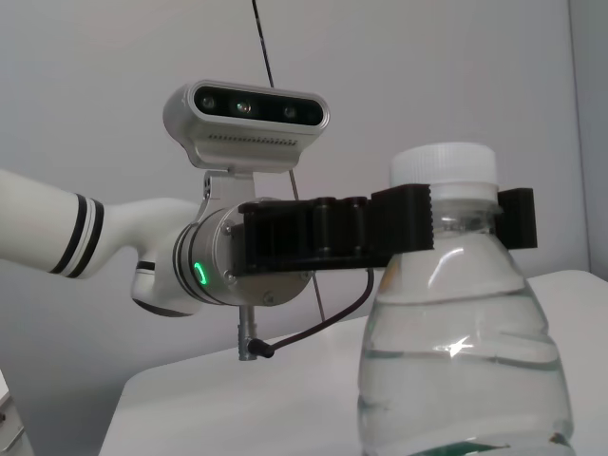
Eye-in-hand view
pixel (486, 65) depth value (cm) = 70.4
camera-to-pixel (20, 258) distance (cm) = 35.9
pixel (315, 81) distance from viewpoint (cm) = 68.4
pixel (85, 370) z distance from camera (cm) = 73.4
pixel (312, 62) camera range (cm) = 67.7
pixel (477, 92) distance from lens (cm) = 71.2
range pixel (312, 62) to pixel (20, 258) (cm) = 42.4
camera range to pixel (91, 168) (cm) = 67.5
